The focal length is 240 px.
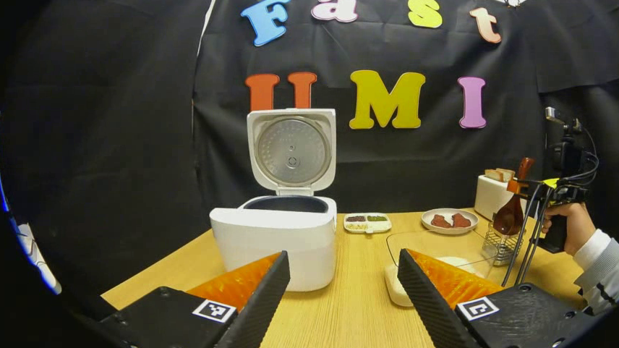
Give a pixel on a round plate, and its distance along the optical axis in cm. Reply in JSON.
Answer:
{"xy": [449, 221], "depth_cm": 62.5}

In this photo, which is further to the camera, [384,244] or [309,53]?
[309,53]

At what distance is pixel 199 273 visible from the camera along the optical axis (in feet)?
1.337

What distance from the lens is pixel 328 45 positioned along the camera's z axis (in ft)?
2.733

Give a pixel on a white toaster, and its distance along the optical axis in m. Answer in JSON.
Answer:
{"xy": [492, 194], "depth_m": 0.557}

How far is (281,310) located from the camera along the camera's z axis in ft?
1.061

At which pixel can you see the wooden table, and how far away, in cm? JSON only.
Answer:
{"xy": [351, 324], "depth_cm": 27.8}

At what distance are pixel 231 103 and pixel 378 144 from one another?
666 millimetres

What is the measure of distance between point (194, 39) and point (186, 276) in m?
1.041

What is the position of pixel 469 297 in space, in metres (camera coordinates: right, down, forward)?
(0.069, 0.068, 0.073)

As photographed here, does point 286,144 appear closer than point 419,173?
Yes

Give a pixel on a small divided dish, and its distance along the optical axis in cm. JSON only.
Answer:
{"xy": [366, 221], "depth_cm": 71.3}

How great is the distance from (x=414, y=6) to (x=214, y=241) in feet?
4.291

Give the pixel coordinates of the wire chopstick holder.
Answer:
(500, 244)

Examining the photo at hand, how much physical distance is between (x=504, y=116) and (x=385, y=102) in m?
0.585

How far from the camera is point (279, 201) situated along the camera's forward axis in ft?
1.865

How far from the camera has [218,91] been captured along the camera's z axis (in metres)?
0.905

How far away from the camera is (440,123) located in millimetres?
874

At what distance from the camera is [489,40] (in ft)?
2.147

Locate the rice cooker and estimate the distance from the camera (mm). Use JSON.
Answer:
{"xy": [275, 240], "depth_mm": 331}

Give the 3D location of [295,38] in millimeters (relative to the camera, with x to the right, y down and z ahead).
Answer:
(-88, -656, 843)

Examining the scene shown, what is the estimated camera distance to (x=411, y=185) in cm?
96.9

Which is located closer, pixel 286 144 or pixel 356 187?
pixel 286 144
